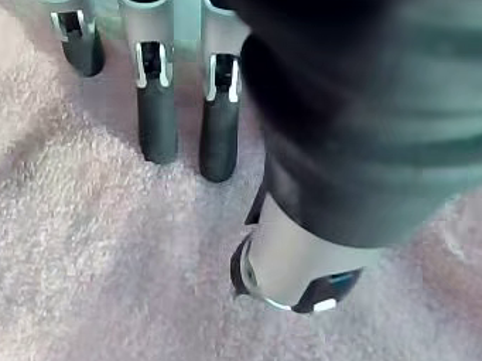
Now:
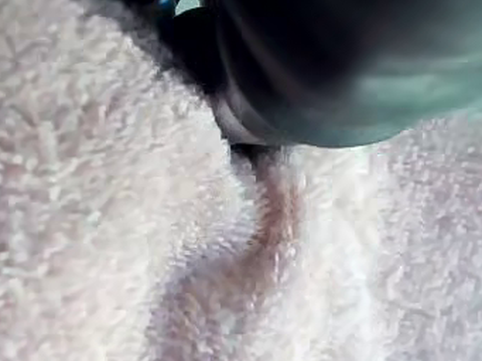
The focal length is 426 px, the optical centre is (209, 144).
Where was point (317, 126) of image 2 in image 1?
moved
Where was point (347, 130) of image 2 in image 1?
moved
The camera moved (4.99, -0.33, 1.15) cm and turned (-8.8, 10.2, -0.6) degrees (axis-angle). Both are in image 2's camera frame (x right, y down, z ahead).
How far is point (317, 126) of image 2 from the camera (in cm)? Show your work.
In image 1: it moved, so can't triangulate
Depth by eye ~ 7.0 cm
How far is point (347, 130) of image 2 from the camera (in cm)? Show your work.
In image 1: it moved, so can't triangulate
Depth by eye ~ 7.1 cm
